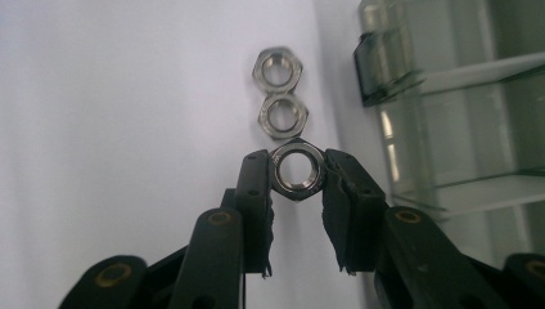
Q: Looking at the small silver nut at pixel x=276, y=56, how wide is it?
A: About 0.8 in.
